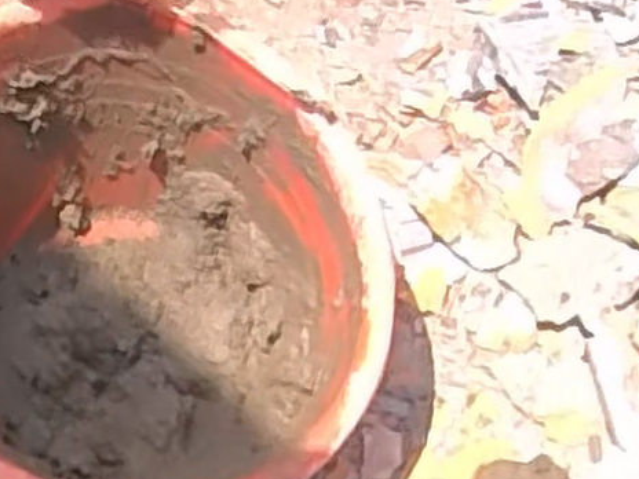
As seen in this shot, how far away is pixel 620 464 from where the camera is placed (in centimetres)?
57.3

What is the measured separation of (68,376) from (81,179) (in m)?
0.119

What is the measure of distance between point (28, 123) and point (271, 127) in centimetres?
13.0

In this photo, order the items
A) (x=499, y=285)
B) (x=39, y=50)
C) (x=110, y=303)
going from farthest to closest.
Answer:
(x=499, y=285) > (x=110, y=303) > (x=39, y=50)

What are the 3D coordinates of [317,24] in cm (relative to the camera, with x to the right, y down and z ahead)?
(-0.1, -15.7, 75.2)

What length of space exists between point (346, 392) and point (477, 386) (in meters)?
0.188

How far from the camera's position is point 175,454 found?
0.504 metres

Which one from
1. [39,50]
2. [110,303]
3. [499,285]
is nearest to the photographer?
[39,50]

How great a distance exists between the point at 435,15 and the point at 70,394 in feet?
1.279

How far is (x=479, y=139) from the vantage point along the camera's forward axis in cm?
69.6

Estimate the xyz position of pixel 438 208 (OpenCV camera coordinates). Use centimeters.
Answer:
(7.2, -1.9, 63.9)

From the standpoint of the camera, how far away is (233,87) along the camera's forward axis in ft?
1.676

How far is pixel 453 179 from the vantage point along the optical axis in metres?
0.654

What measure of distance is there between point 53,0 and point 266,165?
0.134 meters

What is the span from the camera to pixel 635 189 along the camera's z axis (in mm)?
678

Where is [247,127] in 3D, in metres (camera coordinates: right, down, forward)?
(-0.037, -0.057, 0.524)

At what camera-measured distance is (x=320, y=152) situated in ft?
1.594

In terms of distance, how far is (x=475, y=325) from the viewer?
0.624 m

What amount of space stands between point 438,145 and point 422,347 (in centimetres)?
14.5

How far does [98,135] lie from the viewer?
565mm

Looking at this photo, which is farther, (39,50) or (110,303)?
(110,303)

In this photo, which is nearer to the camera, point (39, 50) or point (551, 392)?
point (39, 50)
